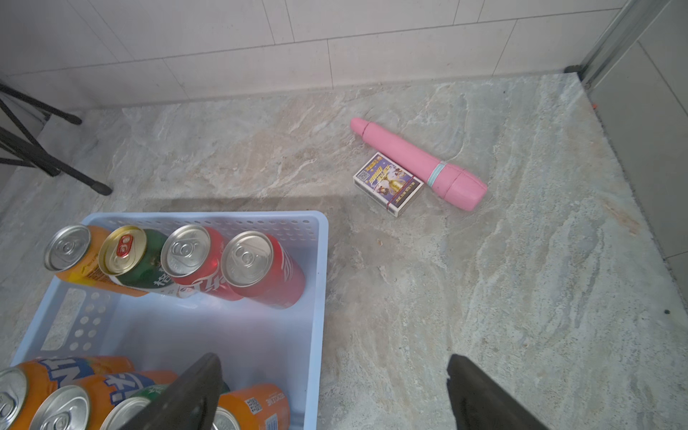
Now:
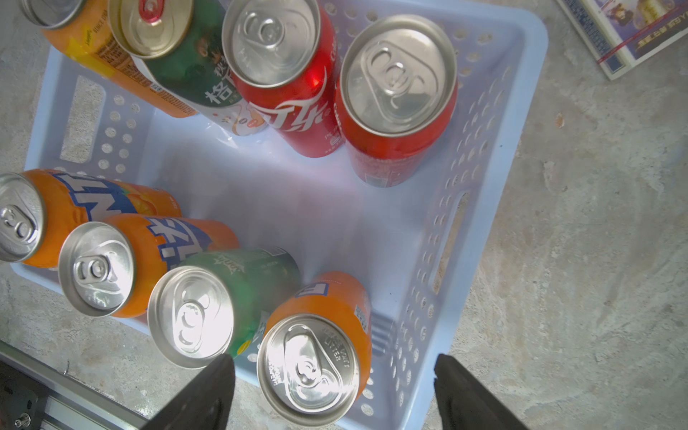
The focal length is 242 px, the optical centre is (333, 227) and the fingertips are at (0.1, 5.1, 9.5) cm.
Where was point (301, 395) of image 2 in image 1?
out of view
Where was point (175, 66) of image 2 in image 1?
[134, 274]
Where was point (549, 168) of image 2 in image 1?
[383, 269]
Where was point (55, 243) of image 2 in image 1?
[27, 415]
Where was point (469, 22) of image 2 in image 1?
[294, 217]
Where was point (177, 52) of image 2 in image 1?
[136, 268]
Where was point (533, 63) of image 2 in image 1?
[324, 231]
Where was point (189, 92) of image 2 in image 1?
[142, 284]
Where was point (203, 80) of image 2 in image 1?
[152, 276]
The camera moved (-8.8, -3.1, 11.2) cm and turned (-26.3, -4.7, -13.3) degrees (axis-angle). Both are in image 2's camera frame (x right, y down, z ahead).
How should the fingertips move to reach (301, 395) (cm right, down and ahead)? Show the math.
In image 1: out of view, so can't triangulate
Depth ≈ 11.9 cm
Right of the camera ≈ -1.6 cm
Down from the camera ≈ 7.7 cm
From the fingertips = (right, down, depth) - fingertips = (-1.6, 7.7, 11.9) - (0.1, 5.1, 9.5) = (-1.7, 2.6, 2.4) cm
Between the fingers? no
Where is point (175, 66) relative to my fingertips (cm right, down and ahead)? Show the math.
In image 1: (134, 274)
Lens distortion: small, but non-square pixels can throw off triangulation
Depth ≈ 14.5 cm
Right of the camera ≈ -9.5 cm
Down from the camera ≈ -9.0 cm
From the fingertips = (right, down, depth) - fingertips = (-9.5, -9.0, 14.5) - (0.1, 5.1, 9.5) = (-9.6, -14.1, 5.0) cm
Between the fingers? no
